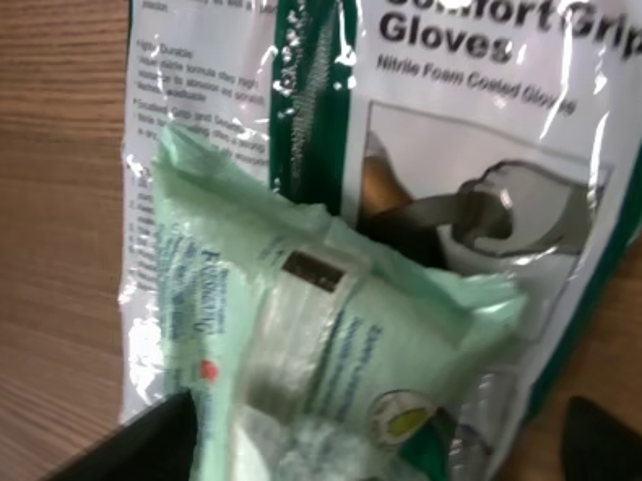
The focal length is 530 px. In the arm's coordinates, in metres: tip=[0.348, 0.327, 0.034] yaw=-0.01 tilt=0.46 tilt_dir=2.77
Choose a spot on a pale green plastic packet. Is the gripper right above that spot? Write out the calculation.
Pale green plastic packet: pixel (327, 342)
Spot straight below the gripper: (377, 419)
Gap right in the picture ≈ -0.007 m
Gap up in the picture ≈ 0.015 m
Picture right, in the arm's axes = (cos(yaw), sin(yaw)) = (cos(-0.01), sin(-0.01)) = (1.000, -0.010)
Picture up, in the arm's axes = (-sin(yaw), cos(yaw)) = (0.010, 1.000)
Move = gap right × picture right + gap up × picture up = -0.007 × (1.000, -0.010) + 0.015 × (0.010, 1.000) = (-0.007, 0.015) m
Goal = tip + move = (0.348, 0.327) + (-0.007, 0.015) = (0.341, 0.342) m
Distance to move = √((-0.007)² + 0.015²) = 0.017 m
Lined up (within 0.02 m)? 0.017 < 0.02, so yes
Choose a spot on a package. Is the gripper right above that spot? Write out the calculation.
Package: pixel (442, 82)
Spot straight below the gripper: (377, 419)
Gap right in the picture ≈ 0.000 m
Gap up in the picture ≈ 0.058 m
Picture right, in the arm's axes = (cos(yaw), sin(yaw)) = (cos(-0.01), sin(-0.01)) = (1.000, -0.010)
Picture up, in the arm's axes = (-sin(yaw), cos(yaw)) = (0.010, 1.000)
Move = gap right × picture right + gap up × picture up = 0.000 × (1.000, -0.010) + 0.058 × (0.010, 1.000) = (0.001, 0.058) m
Goal = tip + move = (0.348, 0.327) + (0.001, 0.058) = (0.349, 0.385) m
Distance to move = √(0.001² + 0.058²) = 0.058 m
Lined up (within 0.02 m)? 0.058 ≥ 0.02, so no
